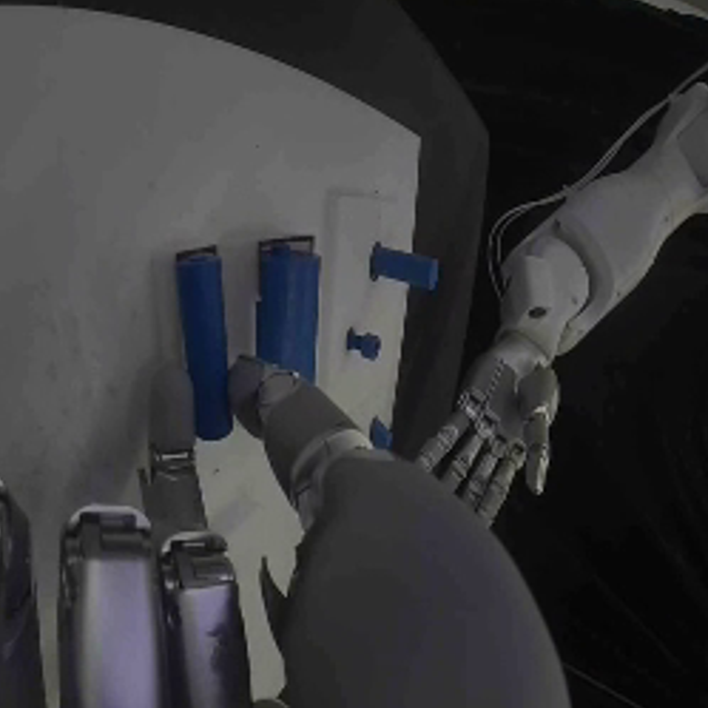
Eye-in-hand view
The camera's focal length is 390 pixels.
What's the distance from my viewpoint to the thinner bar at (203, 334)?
12.7 centimeters
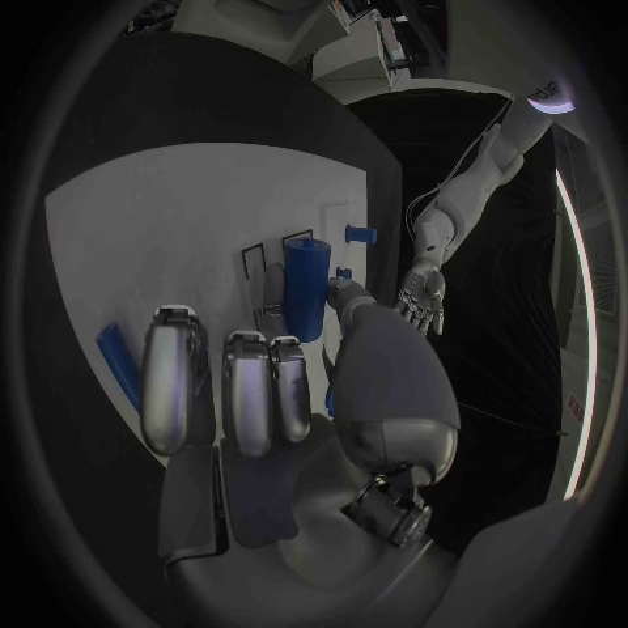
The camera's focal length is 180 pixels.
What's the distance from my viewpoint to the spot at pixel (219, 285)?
11.9 centimeters
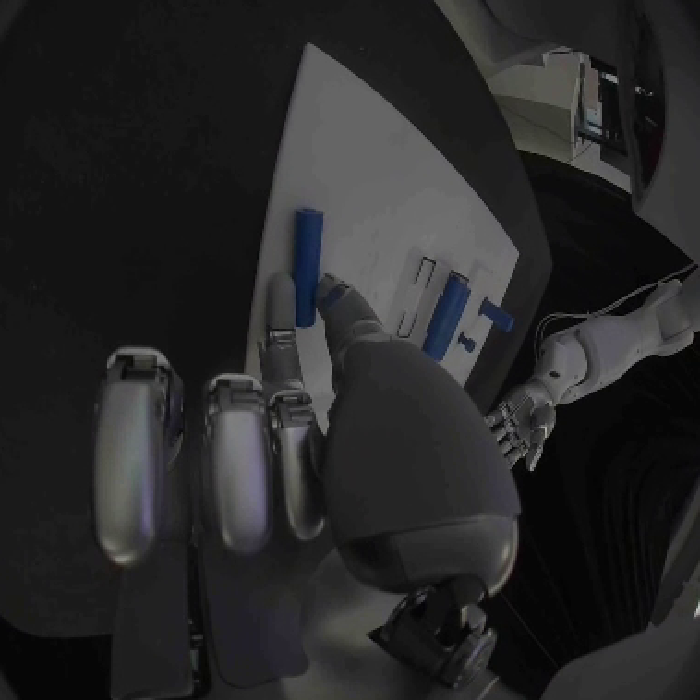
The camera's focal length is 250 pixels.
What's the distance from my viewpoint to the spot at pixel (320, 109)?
10.4 centimeters
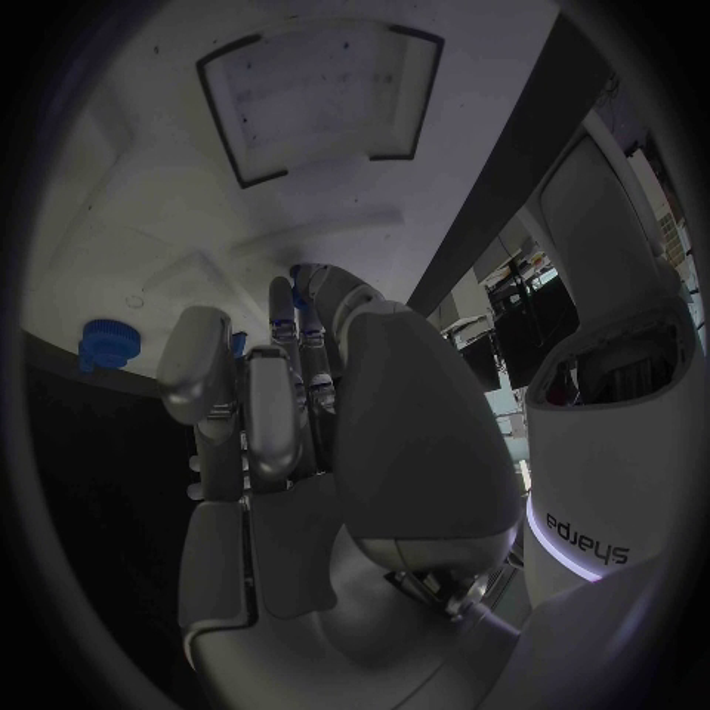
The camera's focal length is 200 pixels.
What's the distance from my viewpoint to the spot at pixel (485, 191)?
10.9 centimeters
